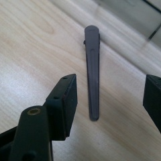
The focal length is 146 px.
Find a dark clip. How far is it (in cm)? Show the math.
Location: (92, 72)
Opposite edges: (91, 25), (91, 120)
Apparent size = 120 - 25 = 95 px
True size ≈ 7.8 cm
Distance from the camera = focal length * true size / apparent size = 146 * 7.8 / 95 = 12.0 cm
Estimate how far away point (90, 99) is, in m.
0.12
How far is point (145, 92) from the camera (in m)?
0.10
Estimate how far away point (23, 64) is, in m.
0.13
